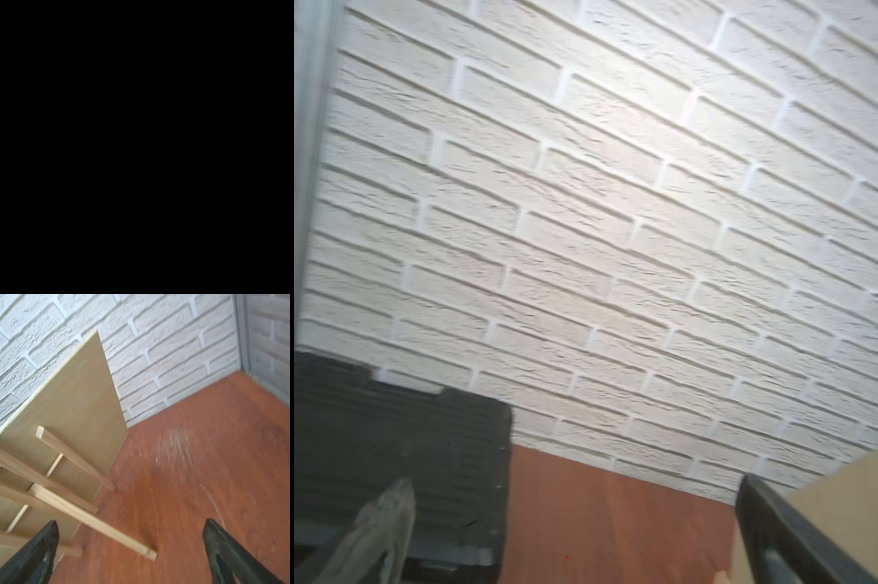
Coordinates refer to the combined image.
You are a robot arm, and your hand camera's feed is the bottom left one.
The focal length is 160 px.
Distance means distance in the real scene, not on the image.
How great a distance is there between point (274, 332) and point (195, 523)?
18.44 inches

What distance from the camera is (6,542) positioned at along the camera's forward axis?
0.20 m

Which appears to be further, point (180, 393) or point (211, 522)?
point (180, 393)

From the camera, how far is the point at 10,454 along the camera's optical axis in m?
0.17

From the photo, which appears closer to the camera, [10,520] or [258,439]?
[10,520]

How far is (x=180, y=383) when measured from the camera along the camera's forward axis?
23.81 inches

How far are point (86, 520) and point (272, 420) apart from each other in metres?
0.47

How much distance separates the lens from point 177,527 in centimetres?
37.0

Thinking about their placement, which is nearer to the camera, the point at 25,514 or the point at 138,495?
the point at 25,514

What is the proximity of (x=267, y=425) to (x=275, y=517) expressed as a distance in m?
0.20

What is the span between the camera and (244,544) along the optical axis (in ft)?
1.01

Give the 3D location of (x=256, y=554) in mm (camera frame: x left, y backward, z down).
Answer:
(-187, -294, 181)

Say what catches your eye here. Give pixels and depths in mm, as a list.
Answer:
- board (78,394): 243 mm
- easel (35,477): 205 mm

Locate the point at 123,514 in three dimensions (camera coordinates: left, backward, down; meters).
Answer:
(0.062, -0.446, 0.191)

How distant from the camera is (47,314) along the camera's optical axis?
0.42 metres

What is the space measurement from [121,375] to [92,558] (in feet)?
1.68

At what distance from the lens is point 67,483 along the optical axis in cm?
27.4

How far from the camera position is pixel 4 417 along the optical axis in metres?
0.58
